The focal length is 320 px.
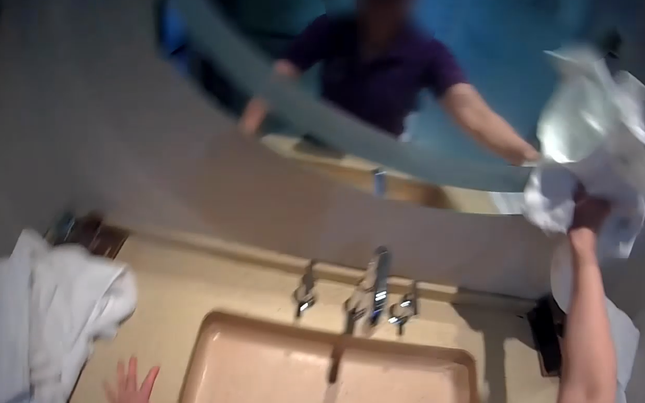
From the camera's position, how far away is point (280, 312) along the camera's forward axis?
0.583m

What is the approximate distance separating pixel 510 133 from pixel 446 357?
0.531 metres

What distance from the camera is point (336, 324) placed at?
1.927 ft

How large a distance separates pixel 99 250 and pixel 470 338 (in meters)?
0.849

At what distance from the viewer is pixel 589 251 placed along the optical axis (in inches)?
12.33

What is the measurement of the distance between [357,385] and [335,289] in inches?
8.54

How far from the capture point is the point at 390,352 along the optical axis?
2.183ft

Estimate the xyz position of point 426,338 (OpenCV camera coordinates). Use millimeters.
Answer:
(214, 275, 583)

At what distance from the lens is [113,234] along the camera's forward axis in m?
0.591

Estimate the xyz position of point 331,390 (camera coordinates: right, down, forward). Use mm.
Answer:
(18, 393, 583)

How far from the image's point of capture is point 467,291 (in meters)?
0.638

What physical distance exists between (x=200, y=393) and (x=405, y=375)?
0.449 m

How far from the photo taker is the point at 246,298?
23.30 inches

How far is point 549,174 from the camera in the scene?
0.378 meters

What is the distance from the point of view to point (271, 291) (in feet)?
1.978

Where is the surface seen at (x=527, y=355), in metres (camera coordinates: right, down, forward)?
(0.480, 0.345, 0.565)
